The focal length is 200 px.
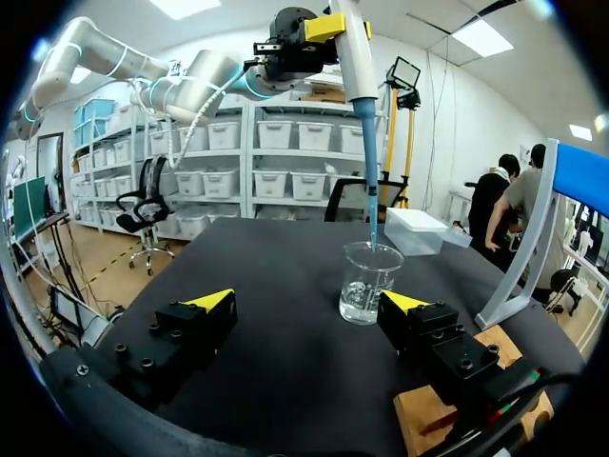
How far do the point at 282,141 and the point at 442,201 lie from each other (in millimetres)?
2160

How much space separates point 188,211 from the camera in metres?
1.823

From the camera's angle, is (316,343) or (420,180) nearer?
(316,343)

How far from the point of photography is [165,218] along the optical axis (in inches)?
56.75

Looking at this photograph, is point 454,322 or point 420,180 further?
point 420,180

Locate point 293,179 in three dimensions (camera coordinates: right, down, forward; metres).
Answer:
(-0.118, -0.348, 1.593)

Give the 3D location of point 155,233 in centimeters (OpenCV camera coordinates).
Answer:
(-171.2, 12.3, 177.8)

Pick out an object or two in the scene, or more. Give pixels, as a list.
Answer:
- beaker [366,280]

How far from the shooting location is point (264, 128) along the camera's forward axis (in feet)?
4.836

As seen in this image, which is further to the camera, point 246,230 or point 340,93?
point 340,93

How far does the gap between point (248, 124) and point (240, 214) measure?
84.8 centimetres

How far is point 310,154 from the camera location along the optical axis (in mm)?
1572

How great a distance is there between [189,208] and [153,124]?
3.896 feet

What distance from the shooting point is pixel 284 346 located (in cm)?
17.6

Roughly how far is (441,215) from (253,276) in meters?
2.760

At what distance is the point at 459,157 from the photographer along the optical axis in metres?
2.041

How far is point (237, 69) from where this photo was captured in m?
0.283

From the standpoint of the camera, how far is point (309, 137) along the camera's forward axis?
153.0cm
